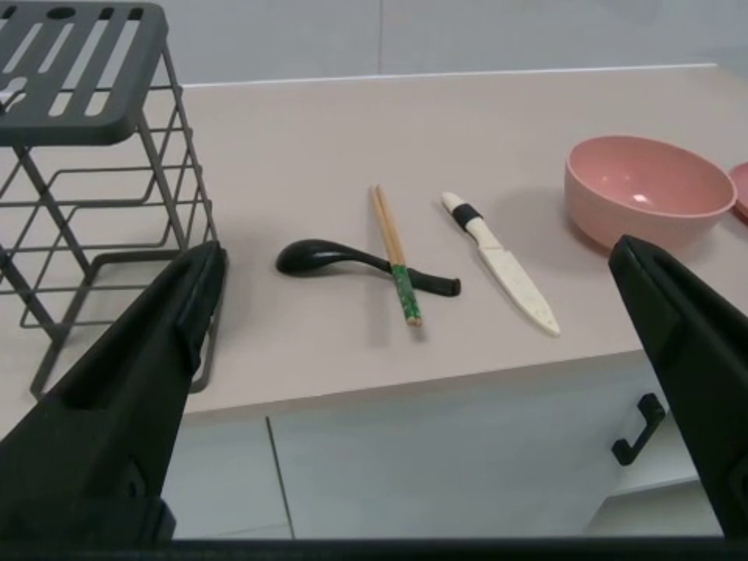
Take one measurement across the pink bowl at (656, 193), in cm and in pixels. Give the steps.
Physical size ≈ 14.7 cm
Edges: (566, 189), (734, 197)
Size in the image = sqrt((734 - 566)^2 + (197 - 189)^2) = 168 px
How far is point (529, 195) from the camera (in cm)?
57.2
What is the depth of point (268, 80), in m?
0.801
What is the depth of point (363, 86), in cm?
80.2
